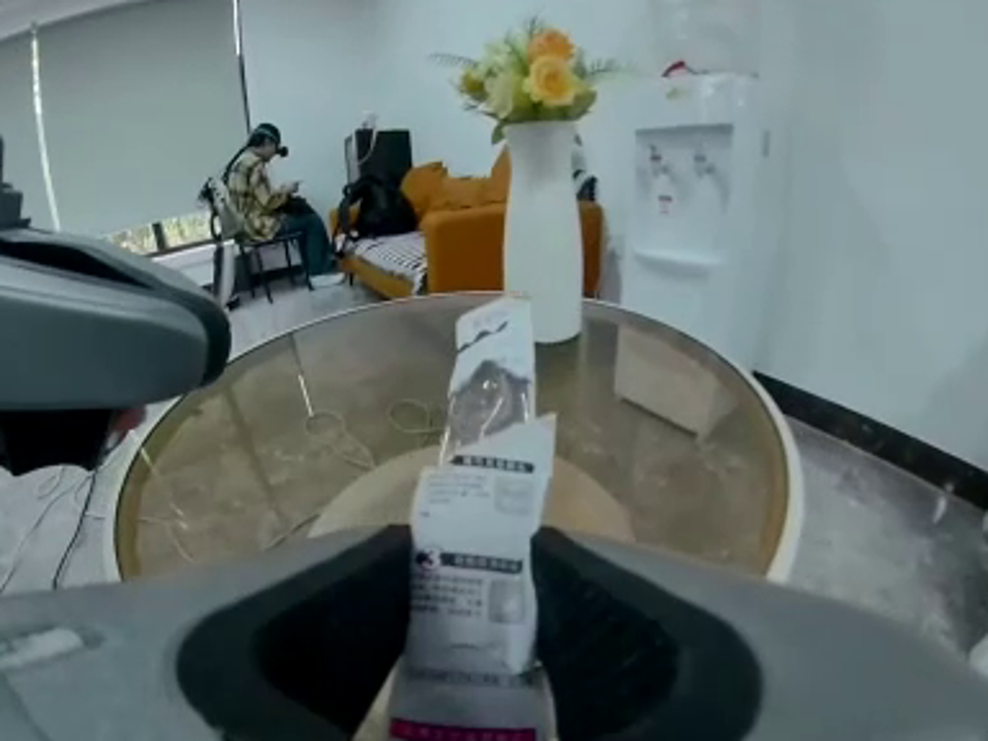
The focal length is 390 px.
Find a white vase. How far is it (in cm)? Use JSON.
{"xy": [541, 209], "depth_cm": 39.6}
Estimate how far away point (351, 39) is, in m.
2.768
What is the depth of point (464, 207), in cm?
183.7
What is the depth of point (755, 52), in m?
0.659
